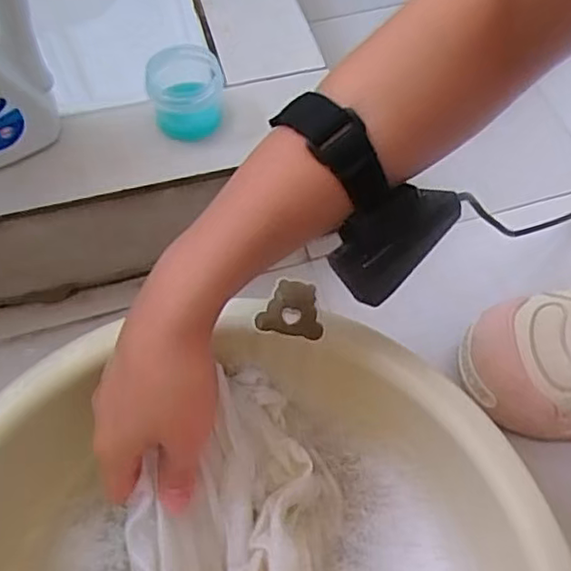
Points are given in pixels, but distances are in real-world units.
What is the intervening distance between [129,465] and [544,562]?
0.701 feet

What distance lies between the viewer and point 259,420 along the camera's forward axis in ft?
1.28

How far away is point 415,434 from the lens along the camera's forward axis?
0.42 m

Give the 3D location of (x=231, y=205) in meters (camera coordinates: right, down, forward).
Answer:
(-0.024, -0.036, 0.281)

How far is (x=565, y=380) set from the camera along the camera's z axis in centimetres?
45.0

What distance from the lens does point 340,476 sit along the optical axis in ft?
1.42

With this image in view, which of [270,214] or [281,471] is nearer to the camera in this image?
[270,214]

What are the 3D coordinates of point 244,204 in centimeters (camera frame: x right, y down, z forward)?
(-1.8, -3.7, 27.8)

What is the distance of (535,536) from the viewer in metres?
0.33

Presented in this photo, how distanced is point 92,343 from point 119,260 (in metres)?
0.17

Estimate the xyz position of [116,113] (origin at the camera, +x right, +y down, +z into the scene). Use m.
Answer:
(-0.133, -0.135, 0.479)

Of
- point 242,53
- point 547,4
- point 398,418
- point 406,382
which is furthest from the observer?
point 242,53

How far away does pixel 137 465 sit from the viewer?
32.8 centimetres

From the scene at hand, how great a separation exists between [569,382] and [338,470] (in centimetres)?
17.6

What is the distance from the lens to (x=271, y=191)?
0.28m

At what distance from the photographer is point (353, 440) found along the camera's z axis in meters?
0.43

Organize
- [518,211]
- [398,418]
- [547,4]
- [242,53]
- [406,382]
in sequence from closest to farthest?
[547,4], [406,382], [398,418], [242,53], [518,211]

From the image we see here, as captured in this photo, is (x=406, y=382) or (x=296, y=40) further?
(x=296, y=40)

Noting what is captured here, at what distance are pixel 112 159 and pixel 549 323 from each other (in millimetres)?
349

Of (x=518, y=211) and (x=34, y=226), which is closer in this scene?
(x=34, y=226)

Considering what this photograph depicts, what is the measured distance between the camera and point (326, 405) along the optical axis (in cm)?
43.3

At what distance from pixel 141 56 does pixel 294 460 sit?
0.35 metres

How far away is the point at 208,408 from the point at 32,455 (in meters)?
0.17
